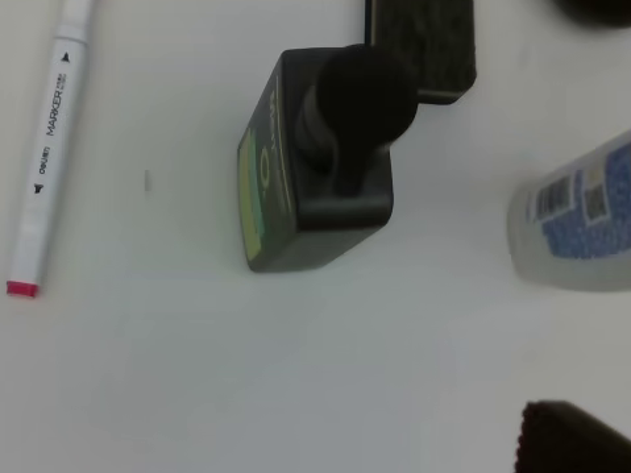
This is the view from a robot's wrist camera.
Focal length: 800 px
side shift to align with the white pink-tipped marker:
left by 7.8 centimeters
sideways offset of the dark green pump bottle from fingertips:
right by 2.9 centimeters
